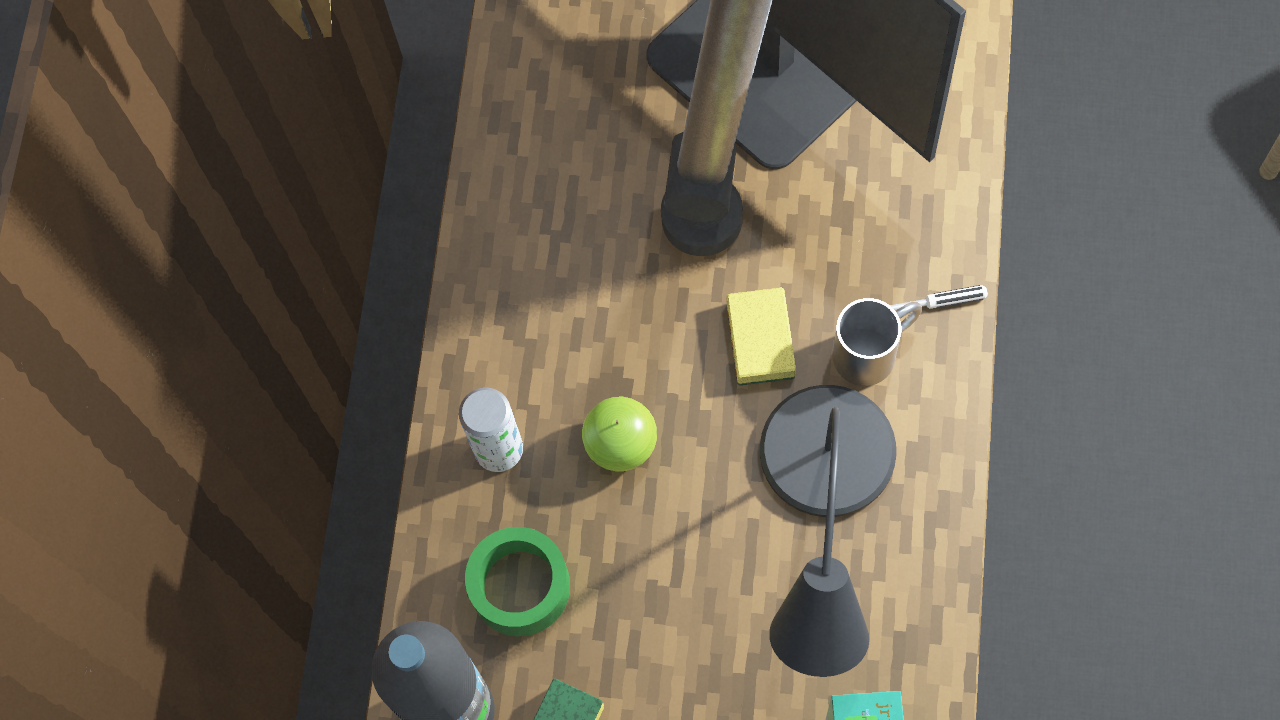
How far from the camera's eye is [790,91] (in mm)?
2290

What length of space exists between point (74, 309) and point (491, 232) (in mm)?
514

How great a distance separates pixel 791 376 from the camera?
217.6 cm

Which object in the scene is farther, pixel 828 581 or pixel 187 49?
pixel 187 49

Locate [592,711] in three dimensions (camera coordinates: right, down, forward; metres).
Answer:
(-0.048, 0.356, 2.045)

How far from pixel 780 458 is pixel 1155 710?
1044 millimetres

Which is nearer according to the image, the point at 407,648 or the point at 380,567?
the point at 407,648

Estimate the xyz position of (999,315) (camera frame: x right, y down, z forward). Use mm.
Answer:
(554, -69, 3112)

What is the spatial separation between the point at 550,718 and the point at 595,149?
650 millimetres

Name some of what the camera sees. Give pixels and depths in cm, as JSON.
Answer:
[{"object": "sponge", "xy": [761, 336], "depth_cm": 217.2}]

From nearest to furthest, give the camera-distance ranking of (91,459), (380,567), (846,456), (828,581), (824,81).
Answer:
(828,581) < (91,459) < (846,456) < (824,81) < (380,567)

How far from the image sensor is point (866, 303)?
6.969 feet

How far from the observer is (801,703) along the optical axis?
206.8 centimetres

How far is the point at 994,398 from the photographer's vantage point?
10.064 feet

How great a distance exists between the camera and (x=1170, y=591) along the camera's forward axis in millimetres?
2957

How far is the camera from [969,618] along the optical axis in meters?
2.090

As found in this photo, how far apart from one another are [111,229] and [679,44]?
691mm

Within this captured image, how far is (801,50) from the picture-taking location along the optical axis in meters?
2.164
